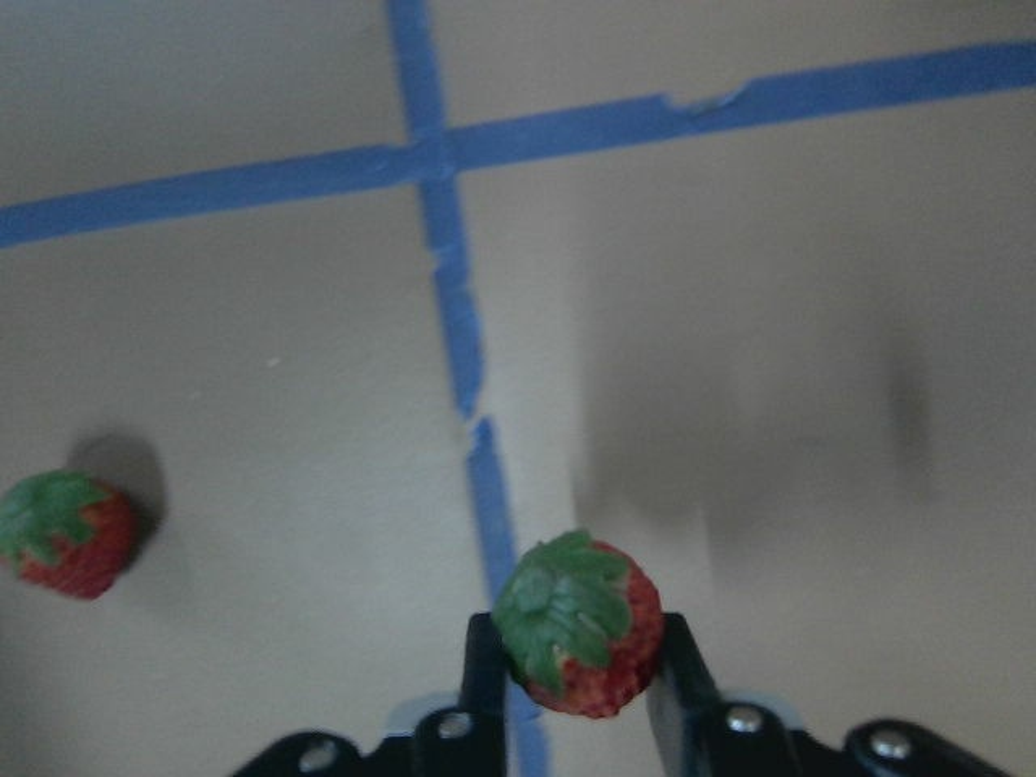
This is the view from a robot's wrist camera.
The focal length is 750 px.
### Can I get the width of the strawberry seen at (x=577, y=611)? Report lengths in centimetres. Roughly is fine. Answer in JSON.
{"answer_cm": 3}

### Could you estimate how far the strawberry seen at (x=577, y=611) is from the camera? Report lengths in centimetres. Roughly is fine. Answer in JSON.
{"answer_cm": 13}

